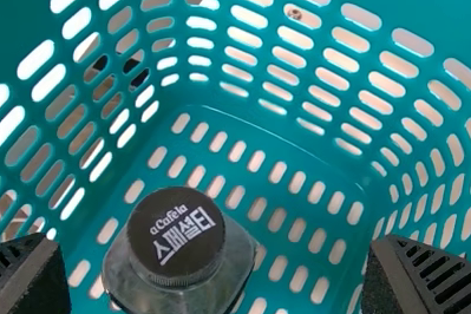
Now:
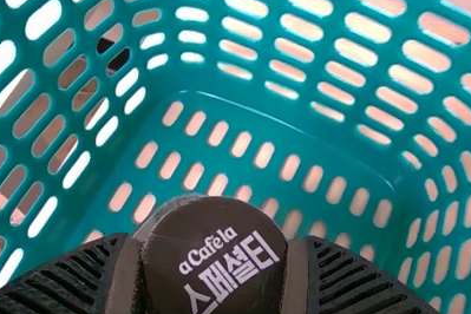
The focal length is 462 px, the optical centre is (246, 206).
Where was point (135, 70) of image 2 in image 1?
[151, 86]
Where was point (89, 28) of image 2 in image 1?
[119, 54]
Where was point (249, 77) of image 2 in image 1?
[246, 95]
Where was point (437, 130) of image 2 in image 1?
[397, 144]
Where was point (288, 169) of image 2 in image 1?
[276, 173]
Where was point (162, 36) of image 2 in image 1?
[175, 59]
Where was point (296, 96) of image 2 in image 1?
[285, 112]
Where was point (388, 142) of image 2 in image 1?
[360, 153]
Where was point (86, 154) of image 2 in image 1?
[109, 154]
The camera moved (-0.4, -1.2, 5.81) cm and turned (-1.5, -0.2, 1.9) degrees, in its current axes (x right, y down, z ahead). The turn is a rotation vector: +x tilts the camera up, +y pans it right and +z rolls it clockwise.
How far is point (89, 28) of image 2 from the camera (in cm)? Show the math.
In image 1: (119, 54)
Lens distortion: small
Corrected for the turn = (119, 54) rotated by (1.5, 0.2, -1.9) degrees = (114, 45)
Disparity in x = 114 - 89 = 25 px
Pixels from centre = 114 - 246 = -132 px
Depth = (focal length * move right - pixels from centre * move ahead) / disparity = (462 * (-0.4) - (-132) * 5.81) / 25 = (-184.8 - (-766.92)) / 25 = 582.12 / 25 = 23.3 cm
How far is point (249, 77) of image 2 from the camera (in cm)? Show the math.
In image 1: (246, 95)
Lens distortion: small
Corrected for the turn = (246, 95) rotated by (1.5, 0.2, -1.9) degrees = (244, 82)
Disparity in x = 244 - 249 = -5 px, too small to triangulate
Depth by eye ~ 30.8 cm
